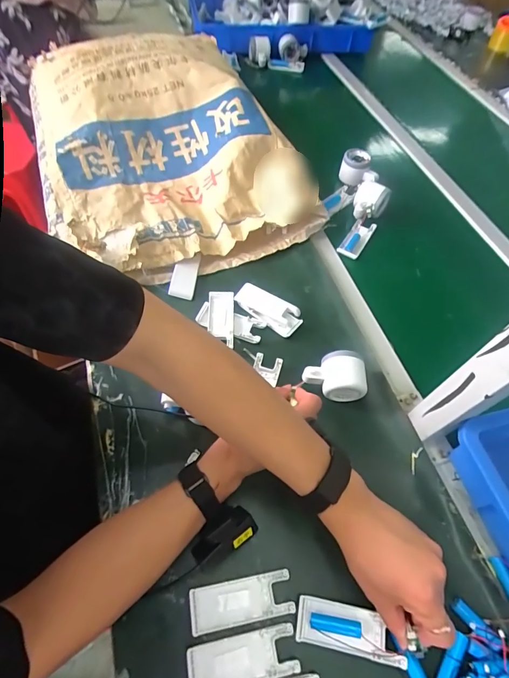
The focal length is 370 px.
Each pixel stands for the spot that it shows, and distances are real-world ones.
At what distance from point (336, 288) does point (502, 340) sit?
13.25 inches

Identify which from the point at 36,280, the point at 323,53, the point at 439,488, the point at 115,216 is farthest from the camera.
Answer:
the point at 323,53

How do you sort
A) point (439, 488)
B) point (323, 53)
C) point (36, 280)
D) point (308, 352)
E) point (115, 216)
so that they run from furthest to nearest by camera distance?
point (323, 53), point (115, 216), point (308, 352), point (439, 488), point (36, 280)

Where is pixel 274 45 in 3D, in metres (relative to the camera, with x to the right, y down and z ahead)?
(0.067, -0.979, 1.238)

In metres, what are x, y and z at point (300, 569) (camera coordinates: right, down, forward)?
(0.050, 0.251, 0.404)

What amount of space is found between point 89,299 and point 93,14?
1.416m

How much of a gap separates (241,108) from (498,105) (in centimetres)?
83.0

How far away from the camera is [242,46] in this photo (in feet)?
4.103

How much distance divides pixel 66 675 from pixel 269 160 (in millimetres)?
1319

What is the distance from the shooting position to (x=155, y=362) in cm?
32.0

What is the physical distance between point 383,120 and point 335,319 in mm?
816

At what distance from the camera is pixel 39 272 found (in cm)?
26.5

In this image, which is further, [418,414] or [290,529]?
[418,414]

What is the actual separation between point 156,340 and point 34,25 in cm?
129.9

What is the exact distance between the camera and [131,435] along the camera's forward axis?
48.0cm

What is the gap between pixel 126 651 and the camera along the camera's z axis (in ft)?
1.198

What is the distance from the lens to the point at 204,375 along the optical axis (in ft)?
1.056

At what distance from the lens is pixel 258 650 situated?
14.51 inches

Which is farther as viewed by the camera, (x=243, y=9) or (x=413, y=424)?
(x=243, y=9)

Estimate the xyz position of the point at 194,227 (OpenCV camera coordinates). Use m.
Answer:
(-0.110, -0.203, 0.677)

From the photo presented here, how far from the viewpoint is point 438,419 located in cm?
44.5

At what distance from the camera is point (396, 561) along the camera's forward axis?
0.318 metres

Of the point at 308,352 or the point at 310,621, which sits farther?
the point at 308,352
